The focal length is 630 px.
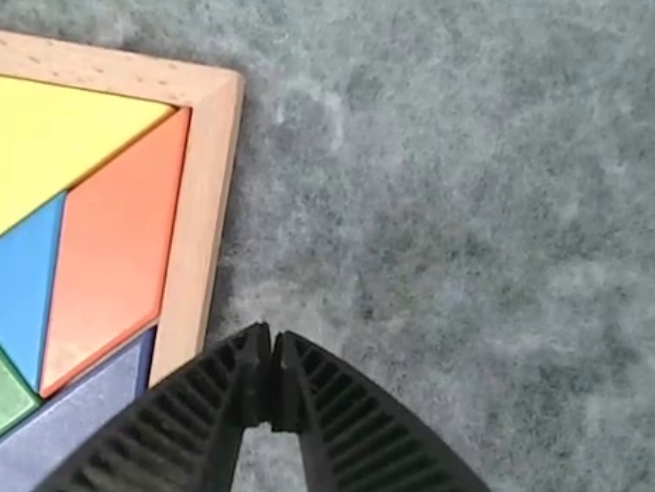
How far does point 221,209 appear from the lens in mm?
148

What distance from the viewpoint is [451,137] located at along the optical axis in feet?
0.502

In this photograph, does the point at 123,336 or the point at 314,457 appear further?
the point at 123,336

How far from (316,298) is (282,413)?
41mm

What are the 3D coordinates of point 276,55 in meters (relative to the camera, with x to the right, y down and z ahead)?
(-0.012, -0.045, 0.152)

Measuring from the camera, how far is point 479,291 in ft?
0.509

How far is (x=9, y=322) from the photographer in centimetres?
14.7

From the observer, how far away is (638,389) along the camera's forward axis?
156 millimetres

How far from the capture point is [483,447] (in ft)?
0.515

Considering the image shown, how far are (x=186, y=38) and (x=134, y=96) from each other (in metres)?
0.020

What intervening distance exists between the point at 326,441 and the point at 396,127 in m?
0.082

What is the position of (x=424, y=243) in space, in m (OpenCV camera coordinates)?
(0.024, -0.001, 0.155)

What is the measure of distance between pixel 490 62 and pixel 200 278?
0.085 metres

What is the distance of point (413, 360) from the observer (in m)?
0.156

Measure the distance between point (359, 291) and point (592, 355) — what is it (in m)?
0.058

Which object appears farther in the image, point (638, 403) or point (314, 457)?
point (638, 403)

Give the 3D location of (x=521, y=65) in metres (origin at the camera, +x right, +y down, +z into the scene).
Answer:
(0.046, -0.043, 0.152)

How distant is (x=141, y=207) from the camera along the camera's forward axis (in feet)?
0.476

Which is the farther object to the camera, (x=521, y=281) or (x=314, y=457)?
(x=521, y=281)

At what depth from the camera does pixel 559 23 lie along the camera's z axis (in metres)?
0.151

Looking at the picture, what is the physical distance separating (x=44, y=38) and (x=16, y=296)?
2.43 inches
